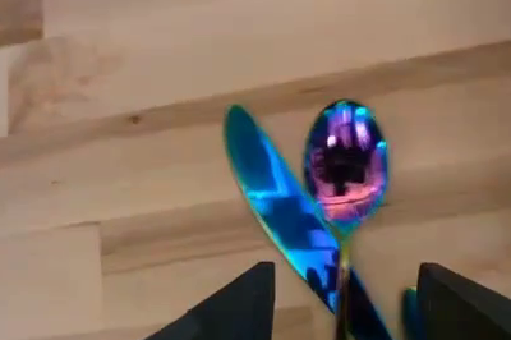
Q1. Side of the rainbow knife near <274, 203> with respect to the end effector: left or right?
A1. Left

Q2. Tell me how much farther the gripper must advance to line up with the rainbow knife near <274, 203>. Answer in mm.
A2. 50 millimetres

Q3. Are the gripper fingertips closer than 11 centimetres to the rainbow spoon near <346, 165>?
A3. Yep

